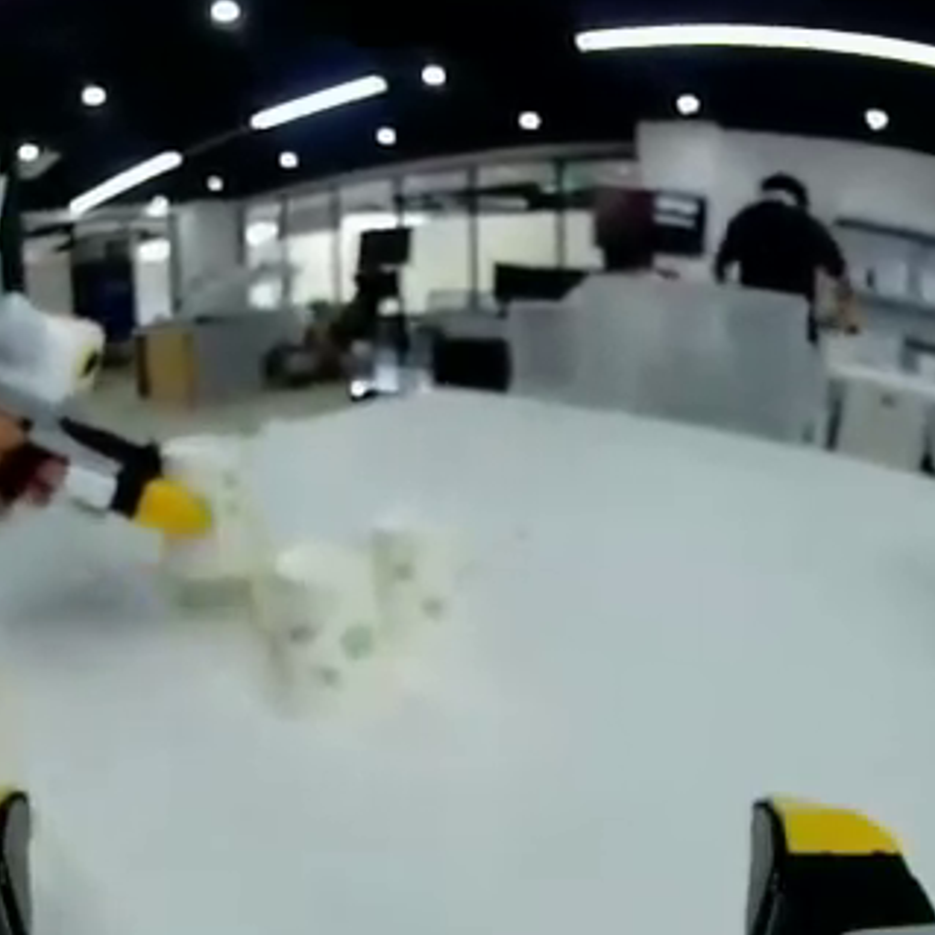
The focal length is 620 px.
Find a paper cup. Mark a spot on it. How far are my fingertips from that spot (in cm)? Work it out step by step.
Where the fingertips would meet: at (434, 784), depth ≈ 12.8 cm
Paper cup: at (323, 625), depth ≈ 30.7 cm
Ahead = object depth − fingertip depth = 30.7 − 12.8 = 17.9 cm
Right of the fingertips ≈ -4.0 cm
Down from the fingertips ≈ -0.8 cm
Straight-line distance = √(ahead² + right² + down²) = √(17.9² + (-4.0)² + (-0.8)²) = 18.4 cm
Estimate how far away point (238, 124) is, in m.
4.40
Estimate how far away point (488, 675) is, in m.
0.35
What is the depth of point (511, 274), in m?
5.02
